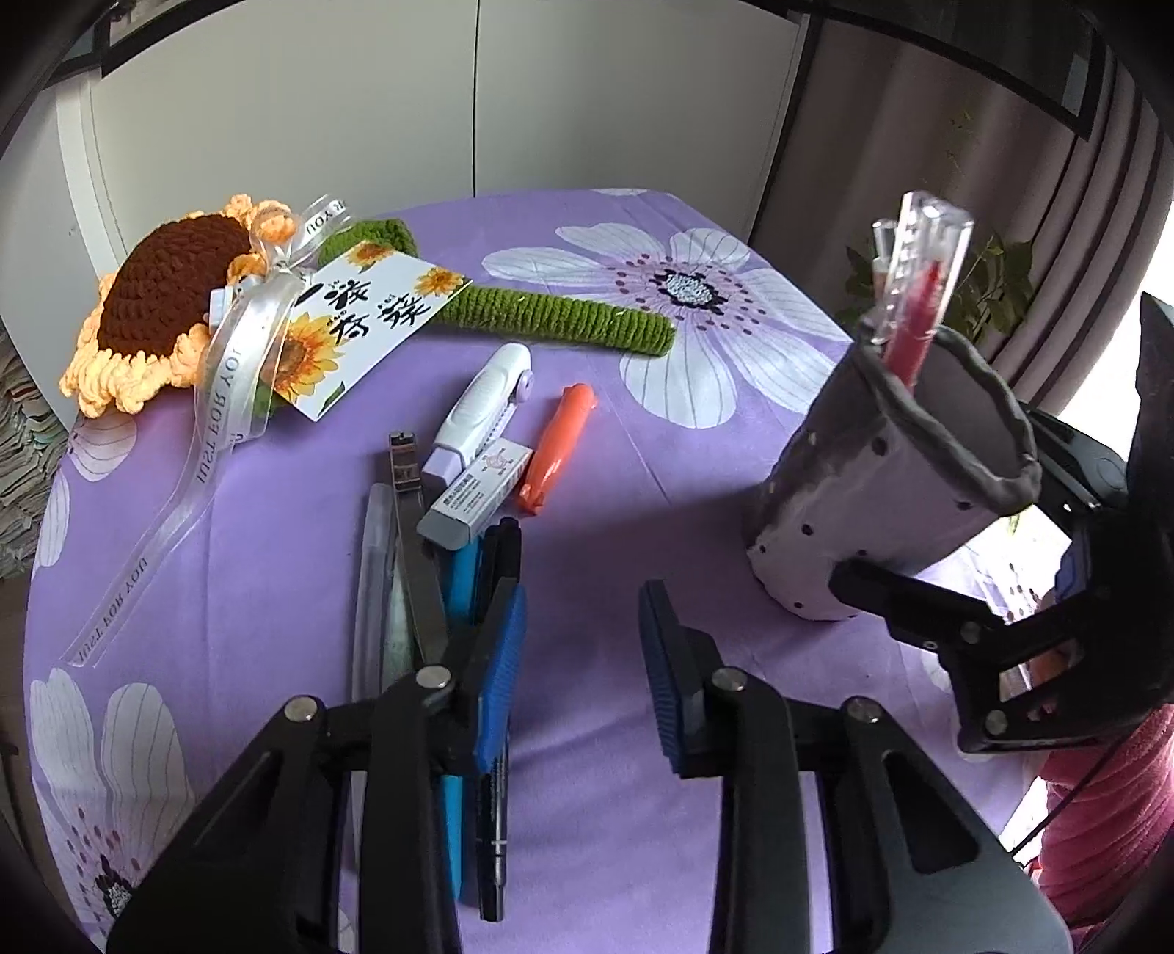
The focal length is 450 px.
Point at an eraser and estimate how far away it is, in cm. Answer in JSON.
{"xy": [476, 497], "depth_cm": 14.9}
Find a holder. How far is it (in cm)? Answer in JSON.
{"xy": [881, 497], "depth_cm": 9.7}
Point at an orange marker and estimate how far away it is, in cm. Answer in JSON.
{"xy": [562, 442], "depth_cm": 17.8}
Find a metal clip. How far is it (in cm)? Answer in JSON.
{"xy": [410, 529], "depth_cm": 14.5}
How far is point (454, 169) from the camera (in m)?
0.476
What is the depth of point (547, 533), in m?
0.163
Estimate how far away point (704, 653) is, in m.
0.088
